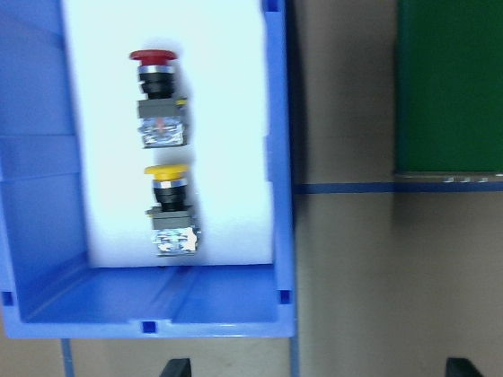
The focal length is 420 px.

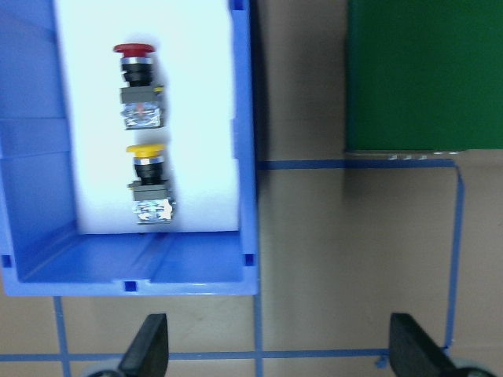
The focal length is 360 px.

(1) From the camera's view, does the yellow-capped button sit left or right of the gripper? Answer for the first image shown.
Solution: Left.
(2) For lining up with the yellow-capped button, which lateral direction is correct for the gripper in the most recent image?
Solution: Left.
